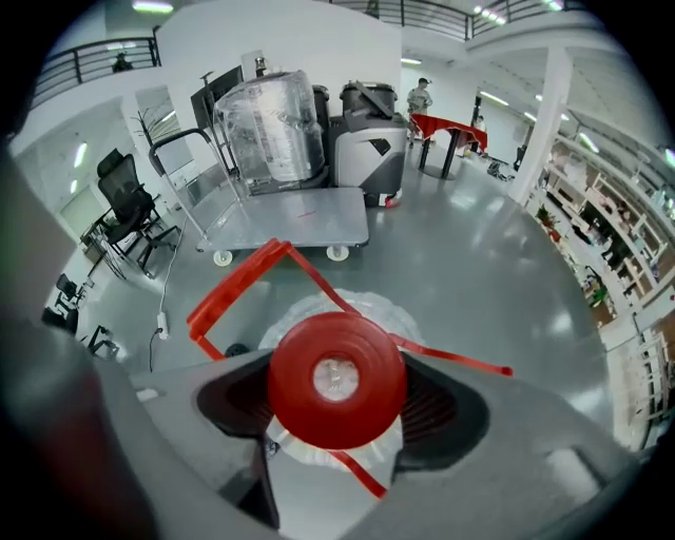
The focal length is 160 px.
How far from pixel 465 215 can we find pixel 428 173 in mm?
1028

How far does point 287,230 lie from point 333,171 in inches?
26.03

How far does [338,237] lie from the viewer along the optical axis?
2.556 ft

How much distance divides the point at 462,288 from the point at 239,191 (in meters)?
2.562

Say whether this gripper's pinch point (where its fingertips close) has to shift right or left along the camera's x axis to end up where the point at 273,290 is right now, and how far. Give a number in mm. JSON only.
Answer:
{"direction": "left", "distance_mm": 339}

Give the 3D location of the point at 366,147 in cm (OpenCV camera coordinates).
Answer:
(19.4, -83.5, 90.5)

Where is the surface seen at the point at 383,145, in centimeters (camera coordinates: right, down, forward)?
(30.2, -83.6, 87.2)

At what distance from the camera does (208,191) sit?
0.830 meters

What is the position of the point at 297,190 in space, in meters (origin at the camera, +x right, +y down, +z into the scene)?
(-0.316, -0.649, 1.177)

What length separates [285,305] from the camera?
0.776m

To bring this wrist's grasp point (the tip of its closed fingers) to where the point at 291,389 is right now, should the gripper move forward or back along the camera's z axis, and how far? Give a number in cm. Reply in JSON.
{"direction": "back", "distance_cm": 3.2}

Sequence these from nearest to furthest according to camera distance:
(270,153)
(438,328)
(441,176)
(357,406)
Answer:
(357,406)
(438,328)
(270,153)
(441,176)

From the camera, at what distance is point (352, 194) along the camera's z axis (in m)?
1.065

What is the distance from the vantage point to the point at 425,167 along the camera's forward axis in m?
2.005

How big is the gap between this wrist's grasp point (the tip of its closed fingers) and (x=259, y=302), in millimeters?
802

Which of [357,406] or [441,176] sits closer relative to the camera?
[357,406]

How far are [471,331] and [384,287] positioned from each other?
0.510m

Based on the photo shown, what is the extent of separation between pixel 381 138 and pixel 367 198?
18.47 inches

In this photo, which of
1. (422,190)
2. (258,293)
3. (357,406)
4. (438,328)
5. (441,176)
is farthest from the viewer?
(441,176)

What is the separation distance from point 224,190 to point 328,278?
7.804 ft

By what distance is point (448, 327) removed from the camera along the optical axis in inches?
25.79

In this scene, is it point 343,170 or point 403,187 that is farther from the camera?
point 403,187

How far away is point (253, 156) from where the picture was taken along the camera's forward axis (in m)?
1.003

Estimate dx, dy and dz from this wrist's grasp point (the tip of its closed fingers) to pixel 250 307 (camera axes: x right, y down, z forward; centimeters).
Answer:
(-45.3, 13.7, 66.8)

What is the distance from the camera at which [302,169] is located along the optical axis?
3.608 feet

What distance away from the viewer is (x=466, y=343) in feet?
1.962

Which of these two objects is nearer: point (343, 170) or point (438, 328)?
point (438, 328)
